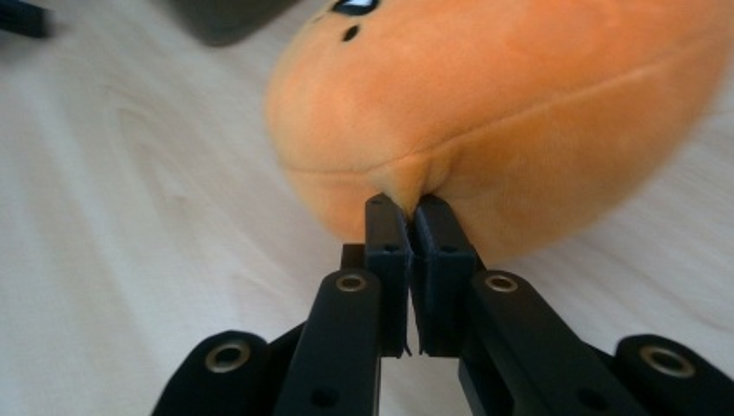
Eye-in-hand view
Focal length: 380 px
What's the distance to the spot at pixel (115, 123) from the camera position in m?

0.233

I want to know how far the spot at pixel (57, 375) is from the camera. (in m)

0.167

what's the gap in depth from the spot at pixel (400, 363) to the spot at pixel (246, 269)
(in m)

0.027

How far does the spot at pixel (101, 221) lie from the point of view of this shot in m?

0.201

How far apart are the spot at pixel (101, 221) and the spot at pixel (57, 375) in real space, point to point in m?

0.076

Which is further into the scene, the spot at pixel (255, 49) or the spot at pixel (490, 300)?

spot at pixel (255, 49)

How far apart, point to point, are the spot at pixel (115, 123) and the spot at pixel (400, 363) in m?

0.221

